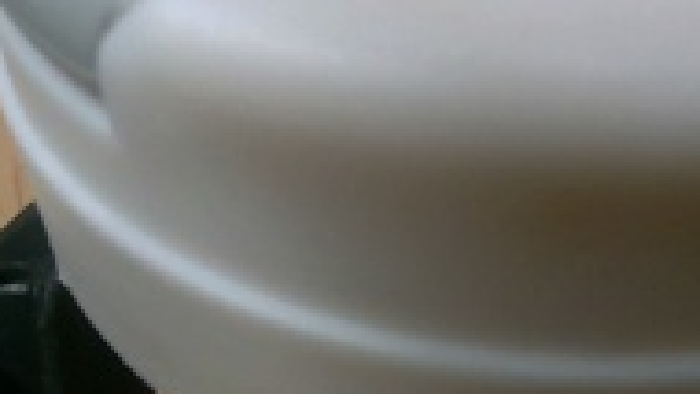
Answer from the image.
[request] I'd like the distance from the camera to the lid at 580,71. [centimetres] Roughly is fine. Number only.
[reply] 4
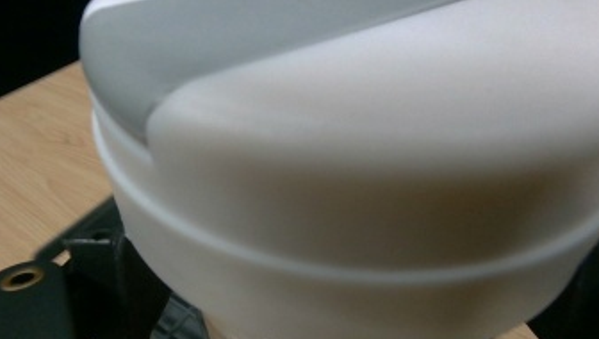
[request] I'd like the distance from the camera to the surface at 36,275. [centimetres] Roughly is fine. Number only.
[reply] 6
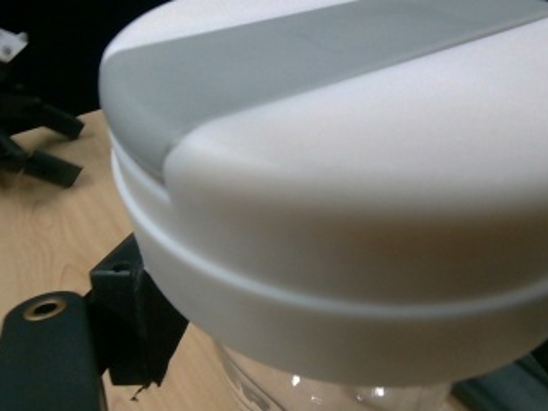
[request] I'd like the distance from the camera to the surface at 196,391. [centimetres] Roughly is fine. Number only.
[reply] 20
